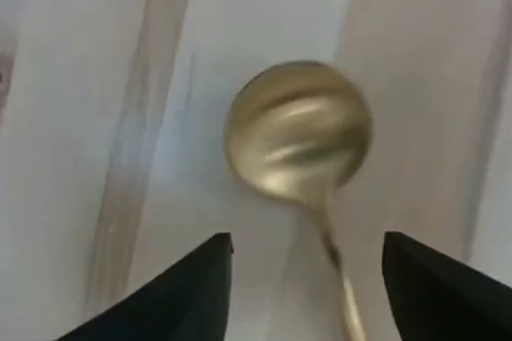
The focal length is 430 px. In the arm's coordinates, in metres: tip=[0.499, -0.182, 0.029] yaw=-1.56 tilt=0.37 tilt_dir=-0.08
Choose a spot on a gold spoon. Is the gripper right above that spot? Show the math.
Gold spoon: at (299, 133)
Where the gripper would land: (310, 243)
Gap right in the picture: about -0.004 m
Gap up in the picture: about 0.031 m
Picture right, in the arm's axes = (cos(yaw), sin(yaw)) = (cos(-1.56), sin(-1.56)) = (0.011, -1.000)
Picture up, in the arm's axes = (-sin(yaw), cos(yaw)) = (1.000, 0.011)
Move = gap right * picture right + gap up * picture up = -0.004 * (0.011, -1.000) + 0.031 * (1.000, 0.011) = (0.031, 0.004) m
Goal = tip + move = (0.499, -0.182) + (0.031, 0.004) = (0.530, -0.178) m
Distance to move = sqrt(0.031^2 + 0.004^2) = 0.031 m
Lined up (within 0.02 m)? 0.031 >= 0.02, so no
